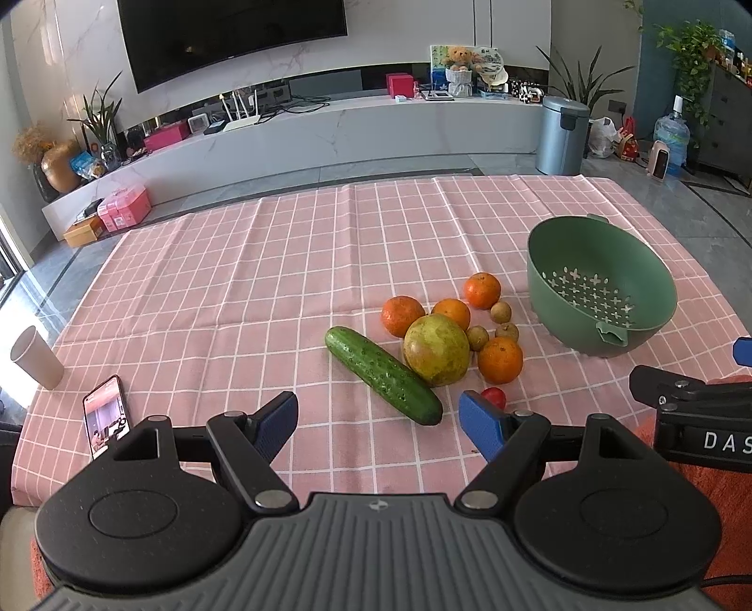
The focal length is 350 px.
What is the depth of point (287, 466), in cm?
29.4
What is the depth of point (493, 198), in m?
0.592
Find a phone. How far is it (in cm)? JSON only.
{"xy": [106, 415], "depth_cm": 32.3}
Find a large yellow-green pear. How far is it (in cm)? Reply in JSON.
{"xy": [436, 349], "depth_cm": 30.8}
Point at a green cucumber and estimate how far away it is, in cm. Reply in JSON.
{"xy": [383, 375], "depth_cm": 31.7}
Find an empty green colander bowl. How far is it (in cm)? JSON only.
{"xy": [602, 294], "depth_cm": 40.9}
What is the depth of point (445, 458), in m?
0.289
